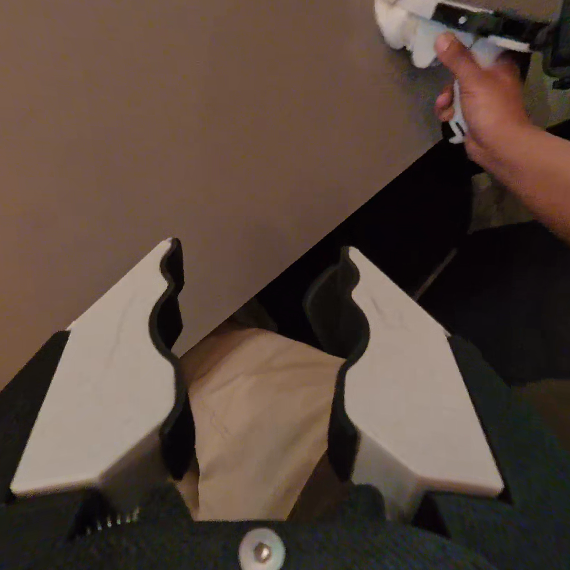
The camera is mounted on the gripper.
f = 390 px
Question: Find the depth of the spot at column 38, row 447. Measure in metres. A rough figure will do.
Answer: The spot at column 38, row 447 sits about 0.06 metres away.

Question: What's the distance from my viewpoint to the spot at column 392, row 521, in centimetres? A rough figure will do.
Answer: I'd estimate 7 centimetres.

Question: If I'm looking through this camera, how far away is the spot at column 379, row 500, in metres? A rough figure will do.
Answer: It's about 0.06 metres away.

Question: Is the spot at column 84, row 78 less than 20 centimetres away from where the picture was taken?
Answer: no

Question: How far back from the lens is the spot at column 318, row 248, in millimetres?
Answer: The camera is 648 millimetres from the spot at column 318, row 248.

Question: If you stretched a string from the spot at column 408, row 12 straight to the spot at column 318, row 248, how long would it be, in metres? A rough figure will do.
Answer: About 0.33 metres.

